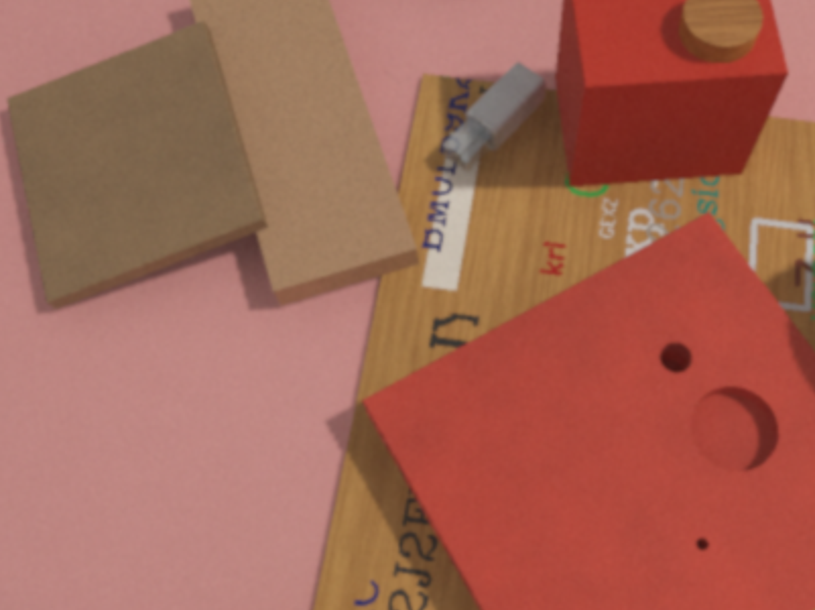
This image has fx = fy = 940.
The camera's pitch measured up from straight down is 25°.
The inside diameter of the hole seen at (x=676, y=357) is 1 centimeter.
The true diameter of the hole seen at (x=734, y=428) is 3 centimeters.
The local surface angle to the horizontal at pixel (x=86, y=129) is 9°.
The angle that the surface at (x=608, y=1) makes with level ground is 0°.
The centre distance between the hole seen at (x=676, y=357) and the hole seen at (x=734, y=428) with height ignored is 3 centimeters.
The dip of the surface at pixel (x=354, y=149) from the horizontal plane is 0°.
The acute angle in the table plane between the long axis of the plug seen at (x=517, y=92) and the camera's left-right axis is 49°.
